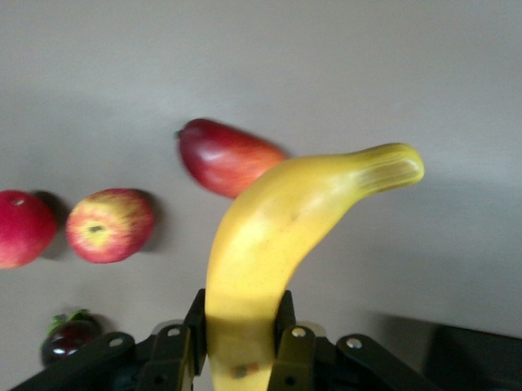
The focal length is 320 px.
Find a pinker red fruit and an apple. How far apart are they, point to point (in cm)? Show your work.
Pinker red fruit: at (23, 229), depth ≈ 30.4 cm
Apple: at (108, 225), depth ≈ 28.4 cm
Difference in the image plane ≈ 9.4 cm
Depth difference = 30.4 − 28.4 = 2.0 cm
Distance = √(difference in the image plane² + depth difference²) = √(9.4² + 2.0²) = 9.6 cm
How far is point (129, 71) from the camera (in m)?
0.321
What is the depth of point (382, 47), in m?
0.294
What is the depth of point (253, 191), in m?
0.125
